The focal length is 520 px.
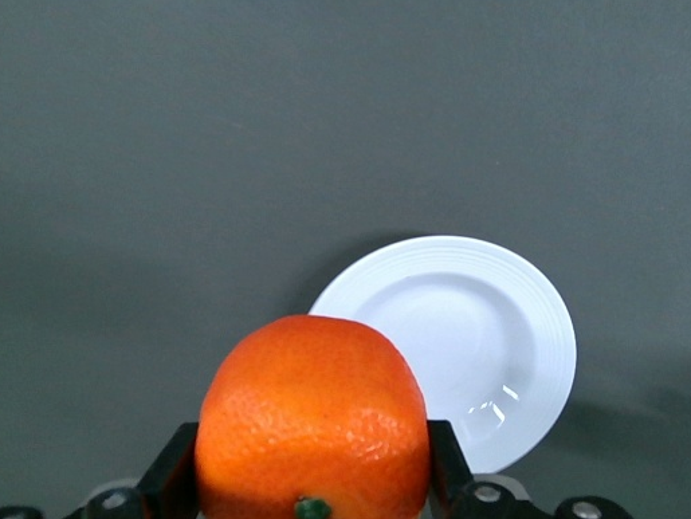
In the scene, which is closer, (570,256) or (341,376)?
(341,376)

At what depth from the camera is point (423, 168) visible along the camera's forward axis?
40.0cm

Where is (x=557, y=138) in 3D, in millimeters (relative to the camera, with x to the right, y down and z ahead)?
(161, -92, 395)

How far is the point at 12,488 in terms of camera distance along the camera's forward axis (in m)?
0.473

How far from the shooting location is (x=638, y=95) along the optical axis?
0.387 metres

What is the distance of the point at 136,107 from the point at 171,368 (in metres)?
0.213

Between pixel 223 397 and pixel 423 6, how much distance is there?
329 millimetres

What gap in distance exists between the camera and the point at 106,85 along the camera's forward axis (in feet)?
1.252

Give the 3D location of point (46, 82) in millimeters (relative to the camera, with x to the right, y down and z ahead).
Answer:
(-218, -129, 381)

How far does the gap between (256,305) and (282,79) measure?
0.177 meters

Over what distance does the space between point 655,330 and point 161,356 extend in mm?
421

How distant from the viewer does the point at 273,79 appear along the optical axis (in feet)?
1.253

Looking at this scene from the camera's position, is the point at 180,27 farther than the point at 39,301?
No

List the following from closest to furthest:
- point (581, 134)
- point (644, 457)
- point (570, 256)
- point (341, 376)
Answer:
point (341, 376)
point (581, 134)
point (570, 256)
point (644, 457)

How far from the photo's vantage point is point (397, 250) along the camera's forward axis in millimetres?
387

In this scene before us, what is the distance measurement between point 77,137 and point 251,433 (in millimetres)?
346

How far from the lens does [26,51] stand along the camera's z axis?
375 millimetres

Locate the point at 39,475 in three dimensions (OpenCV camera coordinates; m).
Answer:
(-0.280, 0.198, 0.470)

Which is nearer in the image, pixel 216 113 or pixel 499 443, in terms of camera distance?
pixel 216 113

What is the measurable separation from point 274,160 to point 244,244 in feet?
0.233

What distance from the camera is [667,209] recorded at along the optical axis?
410mm

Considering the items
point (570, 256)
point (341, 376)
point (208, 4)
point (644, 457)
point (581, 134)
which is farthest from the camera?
point (644, 457)

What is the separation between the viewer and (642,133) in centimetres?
39.4
